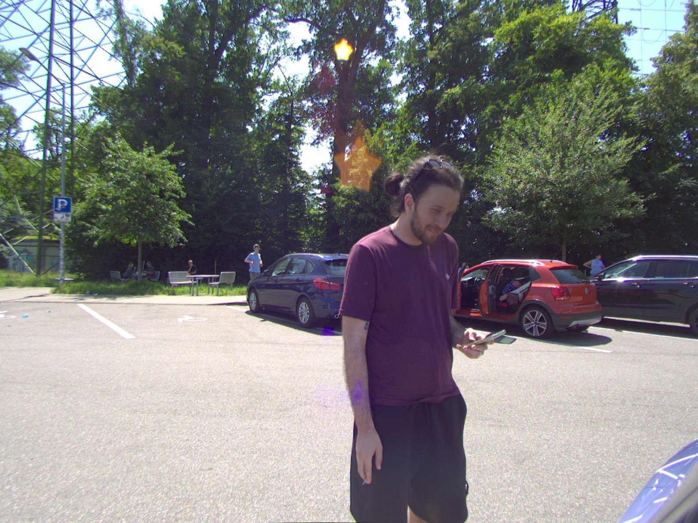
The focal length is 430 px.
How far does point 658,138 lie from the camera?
21.7m

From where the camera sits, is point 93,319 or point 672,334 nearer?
point 672,334

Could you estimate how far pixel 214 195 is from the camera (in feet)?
85.2

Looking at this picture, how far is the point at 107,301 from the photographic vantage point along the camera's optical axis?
44.1 feet

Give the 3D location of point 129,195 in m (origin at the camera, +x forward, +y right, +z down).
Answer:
(18.54, -9.70, -2.83)

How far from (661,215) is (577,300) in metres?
15.8

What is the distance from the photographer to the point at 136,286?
17655 millimetres

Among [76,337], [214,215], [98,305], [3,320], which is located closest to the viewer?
[76,337]

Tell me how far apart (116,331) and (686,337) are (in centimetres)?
1091

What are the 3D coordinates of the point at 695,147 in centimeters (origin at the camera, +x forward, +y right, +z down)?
(2294, 1748, -557)

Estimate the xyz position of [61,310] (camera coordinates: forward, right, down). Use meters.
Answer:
(11.42, -7.88, 1.28)

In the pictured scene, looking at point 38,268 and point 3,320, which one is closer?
point 3,320

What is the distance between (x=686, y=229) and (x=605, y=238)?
21.6 feet

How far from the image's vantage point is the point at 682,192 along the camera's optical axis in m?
19.8

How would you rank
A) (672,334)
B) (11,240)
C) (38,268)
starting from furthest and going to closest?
(11,240) → (38,268) → (672,334)

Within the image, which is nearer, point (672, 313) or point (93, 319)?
point (672, 313)

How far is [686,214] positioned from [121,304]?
84.1 feet

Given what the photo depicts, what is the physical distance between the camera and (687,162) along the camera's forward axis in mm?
22587

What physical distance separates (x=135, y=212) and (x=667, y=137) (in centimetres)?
2522

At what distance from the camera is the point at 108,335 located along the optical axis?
25.4 feet

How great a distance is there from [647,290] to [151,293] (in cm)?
1512

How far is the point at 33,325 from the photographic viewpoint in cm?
875

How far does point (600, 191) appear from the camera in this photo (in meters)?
15.7
